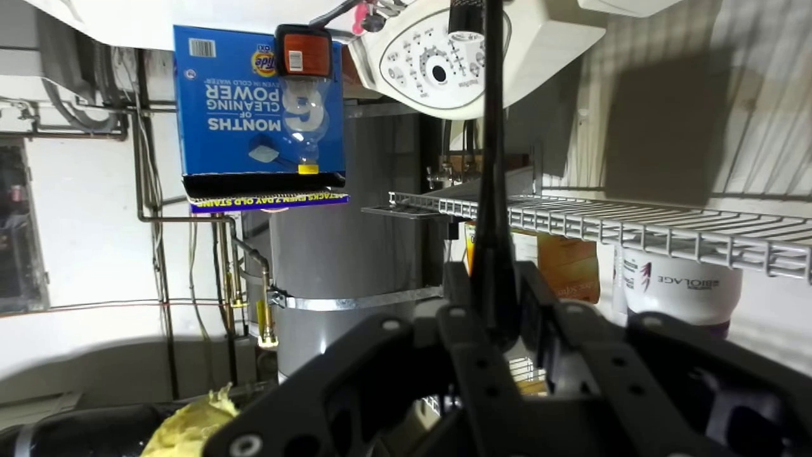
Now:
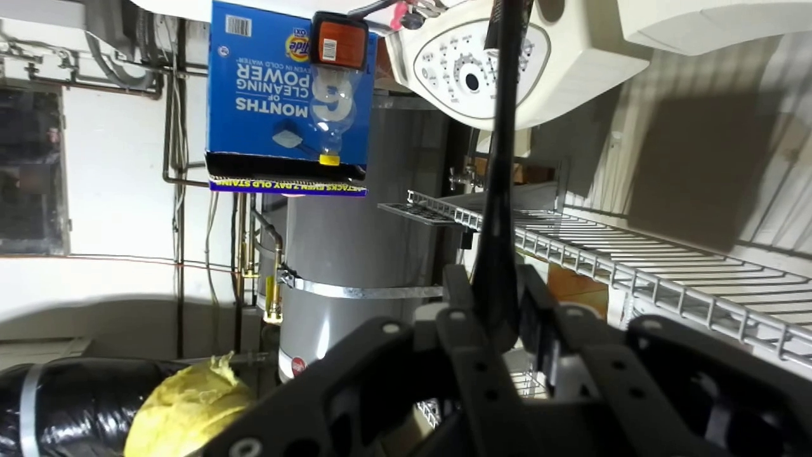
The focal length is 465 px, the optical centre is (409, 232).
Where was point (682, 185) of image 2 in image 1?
[652, 149]
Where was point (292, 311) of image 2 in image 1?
[286, 332]
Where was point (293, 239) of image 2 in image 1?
[279, 259]
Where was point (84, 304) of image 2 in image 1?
[69, 358]
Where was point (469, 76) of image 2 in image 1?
[436, 68]
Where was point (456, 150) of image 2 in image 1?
[430, 151]
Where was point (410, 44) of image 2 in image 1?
[374, 47]
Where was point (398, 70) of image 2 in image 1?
[365, 75]
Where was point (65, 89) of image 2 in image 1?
[27, 140]
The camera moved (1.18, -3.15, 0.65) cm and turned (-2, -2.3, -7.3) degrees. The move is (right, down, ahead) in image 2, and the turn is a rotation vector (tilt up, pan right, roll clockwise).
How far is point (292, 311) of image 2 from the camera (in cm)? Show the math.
Same point in image 1: (286, 332)
Lens distortion: small
Corrected for the turn = (286, 332) rotated by (2, 2.3, 7.3) degrees = (296, 299)
Shift in y = 299 - 311 = -12 px
Pixels from centre = 299 - 232 = 67 px
Depth = (focal length * move down - pixels from centre * move ahead) / shift = (465 * (-3.15) - 67 * 0.65) / (-12) = (-1464.75 - 43.55) / (-12) = -1508.3 / (-12) = 125.7 cm
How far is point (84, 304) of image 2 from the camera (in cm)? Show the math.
Same point in image 1: (69, 358)
Lens distortion: small
Corrected for the turn = (69, 358) rotated by (2, 2.3, 7.3) degrees = (87, 296)
Shift in y = 296 - 304 = -8 px, too small to triangulate
Depth by eye ≈ 181.9 cm
